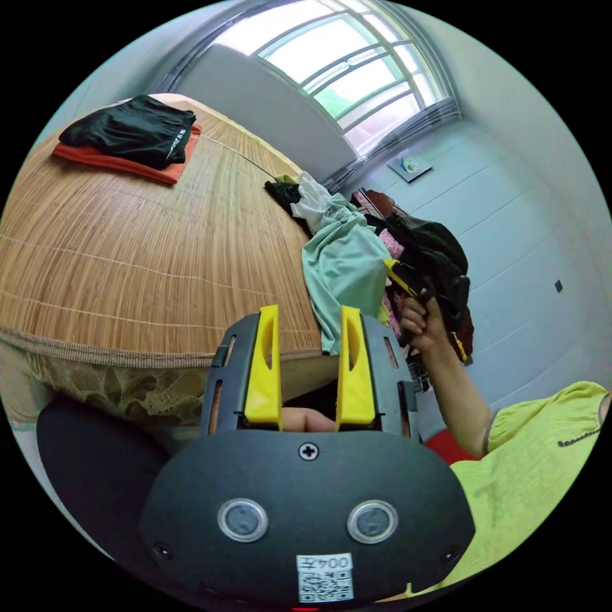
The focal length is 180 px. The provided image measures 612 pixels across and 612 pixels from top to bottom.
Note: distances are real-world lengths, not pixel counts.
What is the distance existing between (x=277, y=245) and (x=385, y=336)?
1.311ft

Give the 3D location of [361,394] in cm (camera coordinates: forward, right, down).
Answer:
(6.8, 2.3, 3.5)

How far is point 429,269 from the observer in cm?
78.3

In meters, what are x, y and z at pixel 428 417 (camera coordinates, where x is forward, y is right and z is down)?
(1.471, 1.312, 1.141)

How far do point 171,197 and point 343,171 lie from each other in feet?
9.244

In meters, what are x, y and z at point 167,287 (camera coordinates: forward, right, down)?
(0.184, -0.174, -0.031)

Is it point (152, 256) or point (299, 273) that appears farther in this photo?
point (299, 273)

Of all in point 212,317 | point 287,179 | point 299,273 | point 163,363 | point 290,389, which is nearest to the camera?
point 163,363

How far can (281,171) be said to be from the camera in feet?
2.827

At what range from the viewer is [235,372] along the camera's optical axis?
7.6cm

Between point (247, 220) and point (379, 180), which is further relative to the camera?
point (379, 180)

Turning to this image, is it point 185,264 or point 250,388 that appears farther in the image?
point 185,264

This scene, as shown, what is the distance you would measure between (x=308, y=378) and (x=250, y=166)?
0.796 m

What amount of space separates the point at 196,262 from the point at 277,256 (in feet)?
0.678

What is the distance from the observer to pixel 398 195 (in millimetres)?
1970

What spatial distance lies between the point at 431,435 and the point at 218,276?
2351 millimetres

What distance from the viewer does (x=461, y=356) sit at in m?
1.305

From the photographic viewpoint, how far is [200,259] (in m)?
0.241

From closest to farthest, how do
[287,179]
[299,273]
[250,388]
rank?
[250,388], [299,273], [287,179]

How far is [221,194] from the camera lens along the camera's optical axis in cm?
35.3

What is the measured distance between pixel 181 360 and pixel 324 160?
9.419ft

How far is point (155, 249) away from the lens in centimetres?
18.5

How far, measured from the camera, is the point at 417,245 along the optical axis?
796mm
